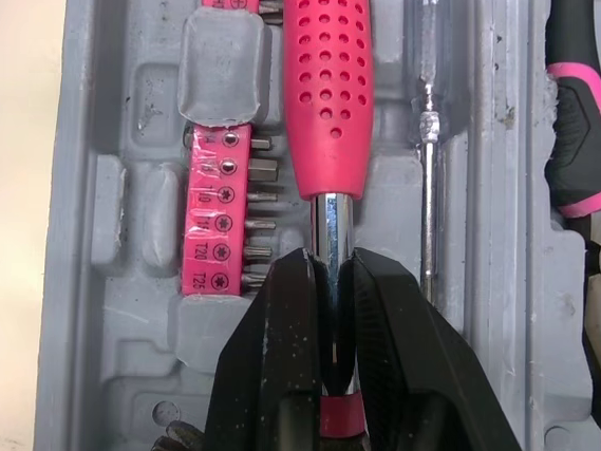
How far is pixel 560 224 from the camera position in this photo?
0.388 ft

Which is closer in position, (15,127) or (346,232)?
(346,232)

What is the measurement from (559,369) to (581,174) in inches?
2.08

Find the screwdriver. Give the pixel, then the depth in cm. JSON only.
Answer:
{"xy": [327, 89], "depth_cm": 10.1}

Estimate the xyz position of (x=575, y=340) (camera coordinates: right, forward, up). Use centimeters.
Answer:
(7.4, 11.0, -3.1)

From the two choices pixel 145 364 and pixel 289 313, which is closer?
pixel 289 313

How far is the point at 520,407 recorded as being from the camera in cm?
10.8

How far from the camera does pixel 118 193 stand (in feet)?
0.36

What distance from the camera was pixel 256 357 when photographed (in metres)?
0.07

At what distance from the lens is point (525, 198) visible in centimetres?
11.1

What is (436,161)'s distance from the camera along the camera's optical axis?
4.53 inches

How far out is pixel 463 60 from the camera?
11.4cm

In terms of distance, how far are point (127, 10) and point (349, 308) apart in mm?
110

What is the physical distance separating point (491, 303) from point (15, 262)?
0.14 meters

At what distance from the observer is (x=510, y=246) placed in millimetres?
109

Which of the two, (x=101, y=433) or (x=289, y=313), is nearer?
(x=289, y=313)

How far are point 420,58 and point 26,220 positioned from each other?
0.424 feet

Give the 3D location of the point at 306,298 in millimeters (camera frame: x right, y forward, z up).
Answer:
(1, 74, -13)
